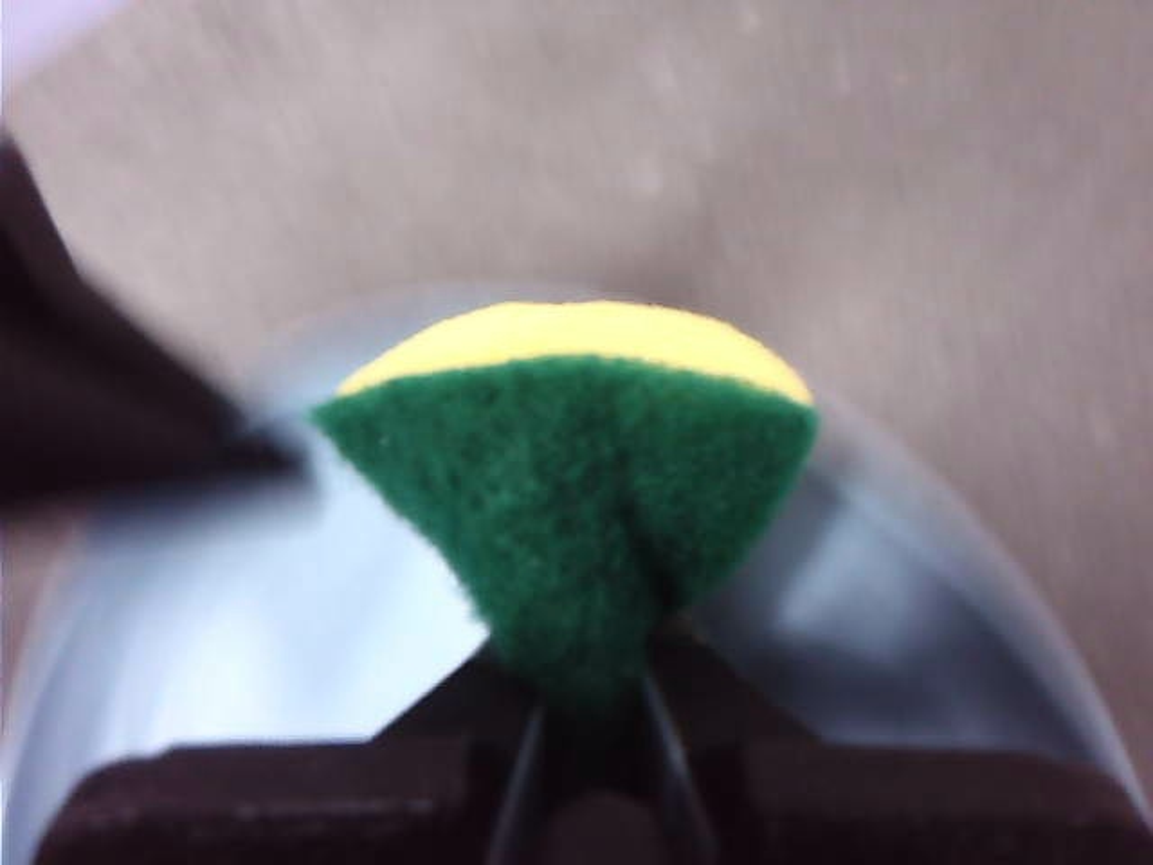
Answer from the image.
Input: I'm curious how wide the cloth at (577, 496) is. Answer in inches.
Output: About 1.8 inches.
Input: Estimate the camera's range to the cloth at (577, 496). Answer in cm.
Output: About 8.7 centimeters.
